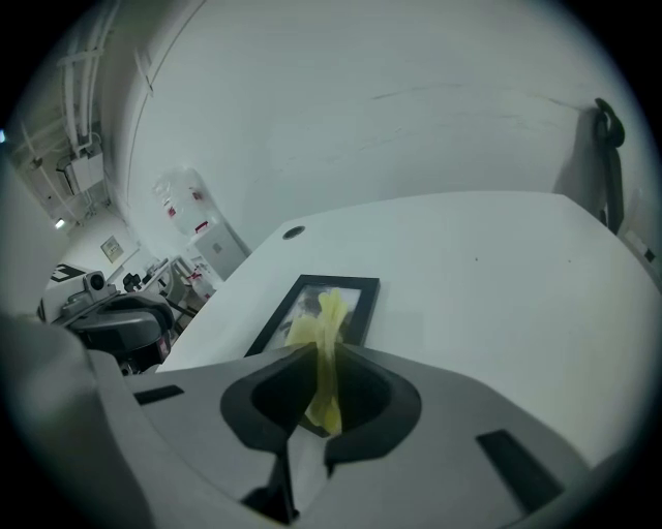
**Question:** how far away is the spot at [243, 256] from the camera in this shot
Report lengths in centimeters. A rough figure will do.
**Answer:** About 112 cm from the camera.

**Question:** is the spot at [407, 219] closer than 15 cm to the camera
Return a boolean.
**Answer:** false

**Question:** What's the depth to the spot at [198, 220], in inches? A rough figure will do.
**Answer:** Close to 34 in.

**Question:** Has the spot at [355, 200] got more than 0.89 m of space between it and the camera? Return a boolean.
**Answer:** false

